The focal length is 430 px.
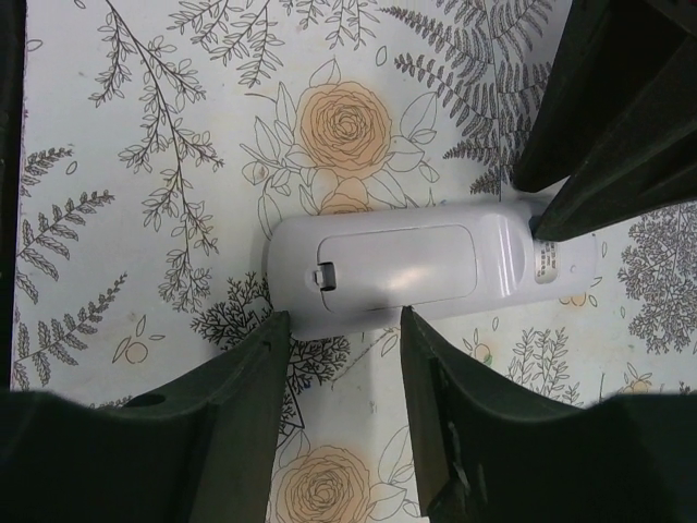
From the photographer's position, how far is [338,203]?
17.2cm

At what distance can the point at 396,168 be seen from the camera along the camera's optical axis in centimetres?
18.0

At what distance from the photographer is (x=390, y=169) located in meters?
0.179

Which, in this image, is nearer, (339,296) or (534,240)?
(339,296)

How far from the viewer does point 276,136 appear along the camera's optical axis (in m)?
0.166

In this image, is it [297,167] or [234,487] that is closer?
[234,487]

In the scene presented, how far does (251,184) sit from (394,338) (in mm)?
84

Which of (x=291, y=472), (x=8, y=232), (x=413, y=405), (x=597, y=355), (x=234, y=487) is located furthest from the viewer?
(x=597, y=355)

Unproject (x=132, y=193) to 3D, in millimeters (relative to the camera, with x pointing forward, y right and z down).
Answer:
(152, -77, -26)

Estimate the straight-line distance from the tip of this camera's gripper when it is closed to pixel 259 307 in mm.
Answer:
35

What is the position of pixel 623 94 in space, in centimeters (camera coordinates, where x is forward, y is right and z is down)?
(15.8, 10.3, -6.4)

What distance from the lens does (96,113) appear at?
0.489ft

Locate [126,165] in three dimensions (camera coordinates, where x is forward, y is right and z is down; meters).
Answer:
(0.151, -0.079, -0.036)

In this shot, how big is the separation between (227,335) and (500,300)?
10.7cm

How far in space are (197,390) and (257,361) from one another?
0.065 ft

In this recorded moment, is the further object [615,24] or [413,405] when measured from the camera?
[615,24]

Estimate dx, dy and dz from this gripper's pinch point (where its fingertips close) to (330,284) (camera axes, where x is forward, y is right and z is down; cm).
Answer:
(0.1, -0.5, -1.3)

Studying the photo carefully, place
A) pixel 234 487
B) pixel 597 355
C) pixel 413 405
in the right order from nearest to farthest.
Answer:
pixel 234 487 → pixel 413 405 → pixel 597 355

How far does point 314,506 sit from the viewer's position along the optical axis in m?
0.166

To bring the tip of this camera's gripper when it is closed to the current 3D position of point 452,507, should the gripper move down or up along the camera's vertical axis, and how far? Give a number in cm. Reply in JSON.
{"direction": "down", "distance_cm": 2.4}

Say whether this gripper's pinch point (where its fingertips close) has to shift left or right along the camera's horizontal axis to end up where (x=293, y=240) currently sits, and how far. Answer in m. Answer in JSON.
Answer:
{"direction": "left", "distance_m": 0.018}

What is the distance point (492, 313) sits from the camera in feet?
0.624

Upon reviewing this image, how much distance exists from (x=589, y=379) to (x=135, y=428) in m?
0.214

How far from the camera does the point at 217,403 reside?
0.071m

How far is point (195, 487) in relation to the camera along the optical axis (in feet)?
0.204

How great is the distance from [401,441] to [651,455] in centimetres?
15.6

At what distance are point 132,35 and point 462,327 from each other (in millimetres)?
172
